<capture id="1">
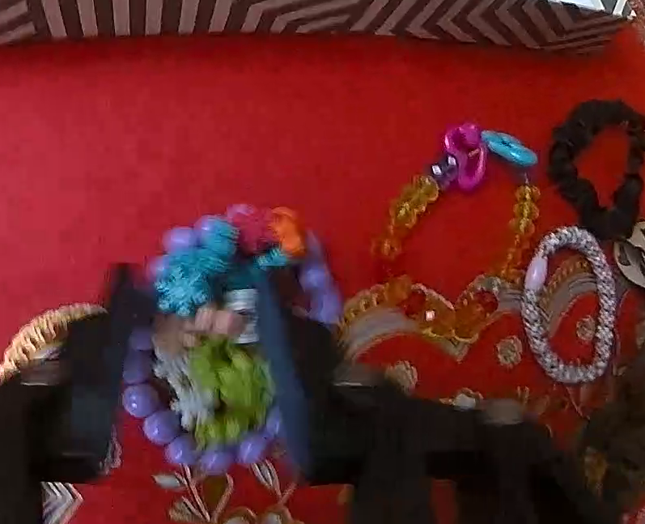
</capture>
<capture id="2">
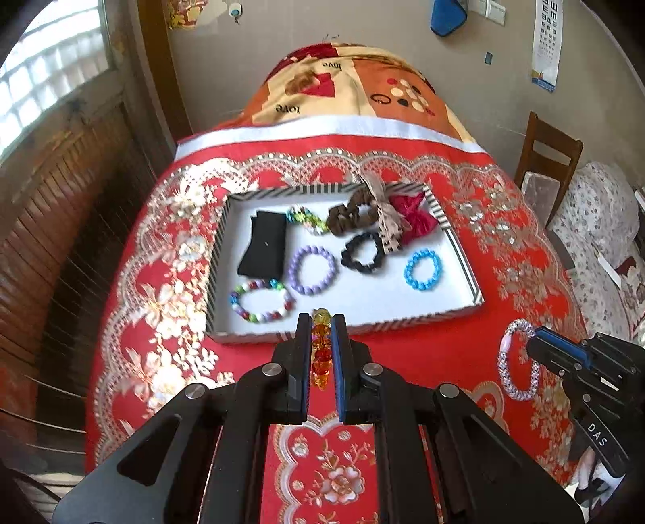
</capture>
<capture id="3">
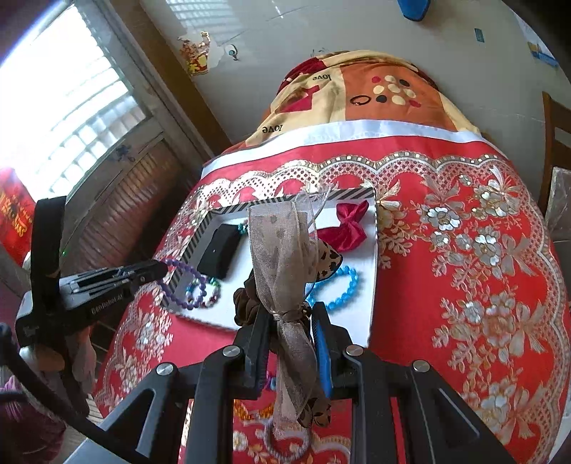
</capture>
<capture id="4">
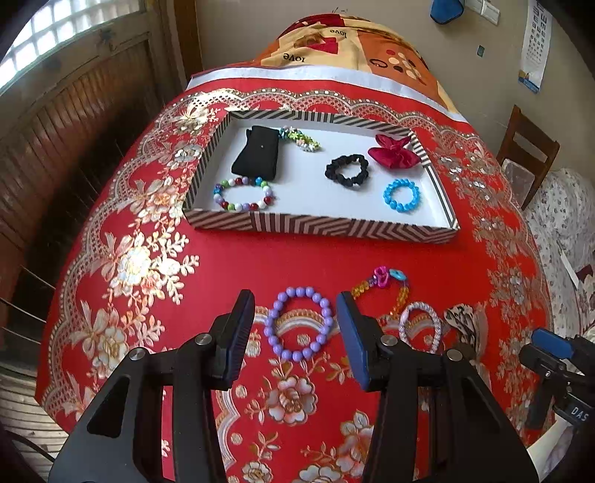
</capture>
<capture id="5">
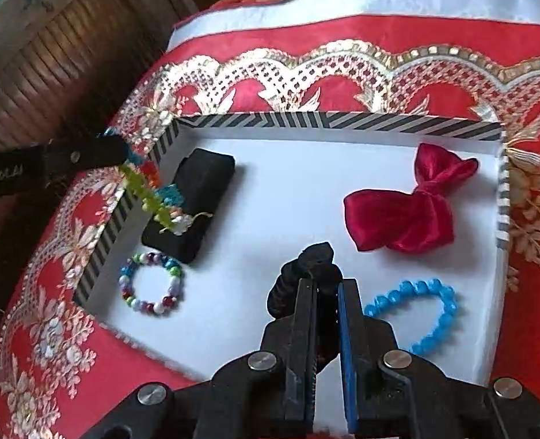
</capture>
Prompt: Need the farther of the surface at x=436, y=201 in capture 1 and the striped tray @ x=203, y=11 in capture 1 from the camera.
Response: the surface at x=436, y=201 in capture 1

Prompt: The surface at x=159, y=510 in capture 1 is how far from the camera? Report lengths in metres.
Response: 0.127 metres

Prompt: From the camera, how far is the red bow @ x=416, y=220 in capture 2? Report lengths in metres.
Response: 0.354 metres

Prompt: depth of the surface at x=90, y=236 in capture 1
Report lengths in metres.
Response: 0.130 metres

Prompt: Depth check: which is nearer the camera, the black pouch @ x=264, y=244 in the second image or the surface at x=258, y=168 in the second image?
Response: the black pouch @ x=264, y=244 in the second image

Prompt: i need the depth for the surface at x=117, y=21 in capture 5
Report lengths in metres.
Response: 0.596 metres

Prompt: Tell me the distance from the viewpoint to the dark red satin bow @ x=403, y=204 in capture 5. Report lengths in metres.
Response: 0.231 metres

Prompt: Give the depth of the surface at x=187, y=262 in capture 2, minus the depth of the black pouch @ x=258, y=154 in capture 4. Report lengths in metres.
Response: 0.051 metres

